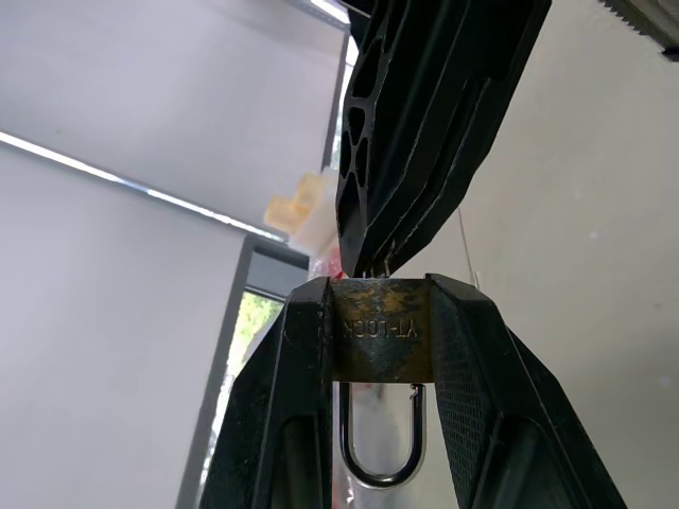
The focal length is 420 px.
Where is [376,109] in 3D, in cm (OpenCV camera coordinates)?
(0.7, -2.9, 8.2)

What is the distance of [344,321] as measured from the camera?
92mm

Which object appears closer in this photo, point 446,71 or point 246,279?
point 446,71

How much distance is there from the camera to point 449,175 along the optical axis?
8.3 cm

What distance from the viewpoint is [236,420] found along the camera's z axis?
0.06 meters

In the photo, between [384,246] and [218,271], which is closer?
[384,246]

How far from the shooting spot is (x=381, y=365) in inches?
3.55

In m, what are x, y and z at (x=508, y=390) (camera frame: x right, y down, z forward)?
(0.024, 0.019, 0.060)

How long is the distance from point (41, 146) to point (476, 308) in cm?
105.9

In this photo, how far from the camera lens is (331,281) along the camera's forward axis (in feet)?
0.31

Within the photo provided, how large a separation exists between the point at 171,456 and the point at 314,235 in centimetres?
42.8

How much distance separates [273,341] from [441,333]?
3.4 cm

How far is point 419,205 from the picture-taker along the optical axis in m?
0.09

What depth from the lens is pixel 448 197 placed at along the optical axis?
8.7 centimetres

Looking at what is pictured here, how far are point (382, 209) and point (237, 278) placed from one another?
86.0 cm

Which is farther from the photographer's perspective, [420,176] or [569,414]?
[420,176]

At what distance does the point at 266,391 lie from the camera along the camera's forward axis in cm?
6.4

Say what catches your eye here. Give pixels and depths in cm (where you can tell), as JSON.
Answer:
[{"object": "silvery shackle", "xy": [381, 452]}, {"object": "brass padlock", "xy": [379, 337], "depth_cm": 9.1}]
